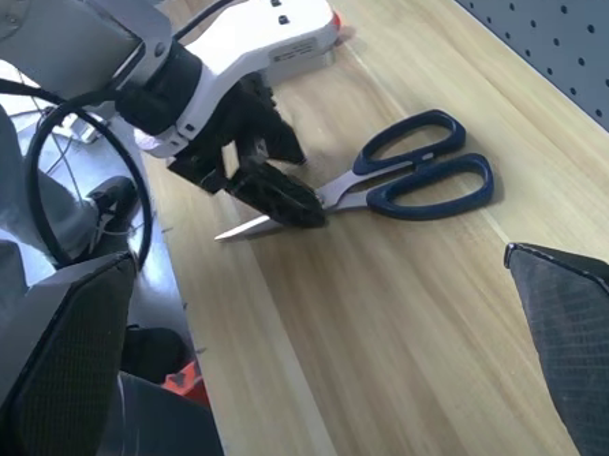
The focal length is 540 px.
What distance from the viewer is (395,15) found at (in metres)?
0.455

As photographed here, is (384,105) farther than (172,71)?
Yes

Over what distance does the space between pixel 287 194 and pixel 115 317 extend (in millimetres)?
223

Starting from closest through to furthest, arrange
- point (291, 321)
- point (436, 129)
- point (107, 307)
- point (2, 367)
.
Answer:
point (2, 367)
point (107, 307)
point (291, 321)
point (436, 129)

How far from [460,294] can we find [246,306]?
12.3 cm

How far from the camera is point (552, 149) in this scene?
0.345 m

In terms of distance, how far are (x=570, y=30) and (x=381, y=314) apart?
0.211m

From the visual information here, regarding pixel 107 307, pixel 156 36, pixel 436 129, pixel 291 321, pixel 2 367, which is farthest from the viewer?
pixel 436 129

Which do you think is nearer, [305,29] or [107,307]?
[107,307]

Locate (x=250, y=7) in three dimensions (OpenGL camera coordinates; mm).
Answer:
(-27, 111, -268)

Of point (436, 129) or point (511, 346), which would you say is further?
point (436, 129)

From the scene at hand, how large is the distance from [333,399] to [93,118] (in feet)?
0.660

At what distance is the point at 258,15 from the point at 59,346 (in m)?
0.228

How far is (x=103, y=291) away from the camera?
3.41 inches

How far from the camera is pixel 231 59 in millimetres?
256

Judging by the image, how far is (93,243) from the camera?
4.209 ft

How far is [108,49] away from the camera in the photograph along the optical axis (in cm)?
24.0

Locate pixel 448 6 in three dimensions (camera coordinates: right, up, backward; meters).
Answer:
(0.119, 0.184, -0.449)

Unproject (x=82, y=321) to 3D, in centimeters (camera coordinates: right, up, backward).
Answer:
(-3.3, -1.4, -7.8)

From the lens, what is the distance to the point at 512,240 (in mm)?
314

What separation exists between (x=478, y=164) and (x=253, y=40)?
165 millimetres

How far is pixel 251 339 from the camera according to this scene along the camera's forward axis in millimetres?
311

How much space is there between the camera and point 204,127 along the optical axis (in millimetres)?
279
